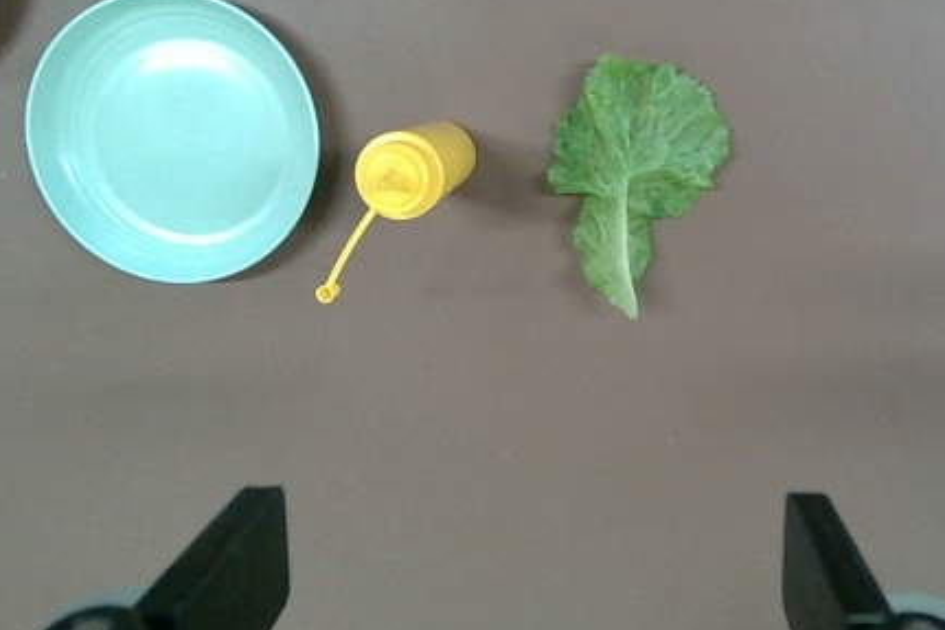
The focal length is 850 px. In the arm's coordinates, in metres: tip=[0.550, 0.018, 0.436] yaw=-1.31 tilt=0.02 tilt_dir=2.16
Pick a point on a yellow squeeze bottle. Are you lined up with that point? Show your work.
Yellow squeeze bottle: pixel (411, 167)
Where the gripper would land: (587, 216)
Gap right in the picture ~ -0.088 m
Gap up in the picture ~ 0.045 m
Picture right, in the arm's axes = (cos(yaw), sin(yaw)) = (cos(-1.31), sin(-1.31)) = (0.258, -0.966)
Picture up, in the arm's axes = (-sin(yaw), cos(yaw)) = (0.966, 0.258)
Move = gap right * picture right + gap up * picture up = -0.088 * (0.258, -0.966) + 0.045 * (0.966, 0.258) = (0.021, 0.097) m
New position = tip + move = (0.550, 0.018) + (0.021, 0.097) = (0.571, 0.115) m
Length of the move = sqrt(0.021**2 + 0.097**2) = 0.099 m
Lined up (within 0.02 m)? 0.099 >= 0.02, so no
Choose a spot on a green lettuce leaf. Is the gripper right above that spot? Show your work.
Green lettuce leaf: pixel (645, 135)
Where the gripper would land: (587, 216)
Gap right in the picture ~ 0.039 m
Gap up in the picture ~ 0.055 m
Picture right, in the arm's axes = (cos(yaw), sin(yaw)) = (cos(-1.31), sin(-1.31)) = (0.258, -0.966)
Picture up, in the arm's axes = (-sin(yaw), cos(yaw)) = (0.966, 0.258)
Move = gap right * picture right + gap up * picture up = 0.039 * (0.258, -0.966) + 0.055 * (0.966, 0.258) = (0.063, -0.023) m
New position = tip + move = (0.550, 0.018) + (0.063, -0.023) = (0.613, -0.005) m
Length of the move = sqrt(0.063**2 + (-0.023)**2) = 0.067 m
Lined up (within 0.02 m)? 0.067 >= 0.02, so no
